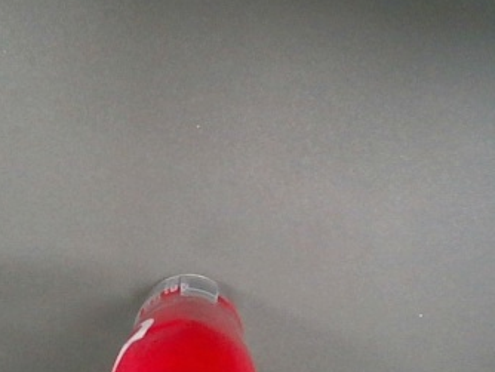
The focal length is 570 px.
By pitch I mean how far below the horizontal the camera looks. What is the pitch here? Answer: 84 degrees
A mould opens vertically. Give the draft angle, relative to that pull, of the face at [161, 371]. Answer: 25 degrees
